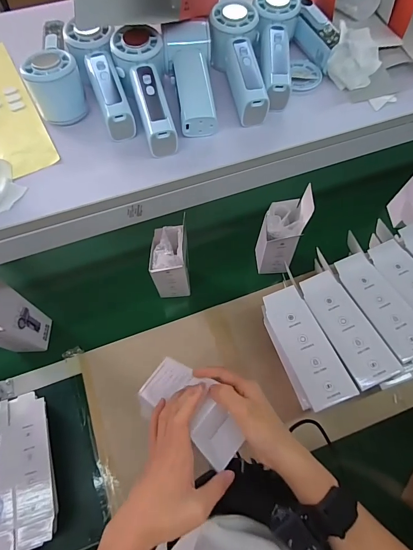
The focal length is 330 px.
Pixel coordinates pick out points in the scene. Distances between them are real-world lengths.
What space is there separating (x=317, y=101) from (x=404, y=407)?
630 millimetres

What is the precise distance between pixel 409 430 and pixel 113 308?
1.223 metres

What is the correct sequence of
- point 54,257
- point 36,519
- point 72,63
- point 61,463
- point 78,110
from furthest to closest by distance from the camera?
point 54,257 > point 61,463 > point 36,519 > point 78,110 > point 72,63

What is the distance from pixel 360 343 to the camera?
0.535m

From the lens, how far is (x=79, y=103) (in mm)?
381

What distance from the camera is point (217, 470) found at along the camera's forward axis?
1.302ft

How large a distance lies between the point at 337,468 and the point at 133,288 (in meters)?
0.596

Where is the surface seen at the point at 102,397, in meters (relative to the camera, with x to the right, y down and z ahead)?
(-0.219, 0.257, 0.703)

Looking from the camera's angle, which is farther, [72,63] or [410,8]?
[410,8]

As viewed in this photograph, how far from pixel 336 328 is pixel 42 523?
0.594 m

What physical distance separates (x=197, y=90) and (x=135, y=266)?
0.579m

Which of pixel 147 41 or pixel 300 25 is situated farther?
pixel 300 25

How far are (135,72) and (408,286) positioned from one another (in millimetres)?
539

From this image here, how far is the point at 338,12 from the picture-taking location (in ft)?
1.467

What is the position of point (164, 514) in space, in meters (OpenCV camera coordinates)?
(-0.043, 0.239, 0.340)

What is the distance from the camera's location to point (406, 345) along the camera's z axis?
1.754 feet

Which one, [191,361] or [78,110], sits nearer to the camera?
[78,110]

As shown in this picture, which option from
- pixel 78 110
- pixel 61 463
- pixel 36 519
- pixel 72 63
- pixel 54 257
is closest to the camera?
pixel 72 63

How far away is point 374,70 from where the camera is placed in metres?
0.418

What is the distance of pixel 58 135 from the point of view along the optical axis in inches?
15.01

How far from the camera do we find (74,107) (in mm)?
380

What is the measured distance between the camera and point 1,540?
0.557m

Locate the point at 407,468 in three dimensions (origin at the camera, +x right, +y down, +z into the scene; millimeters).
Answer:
(743, 713, 1272)
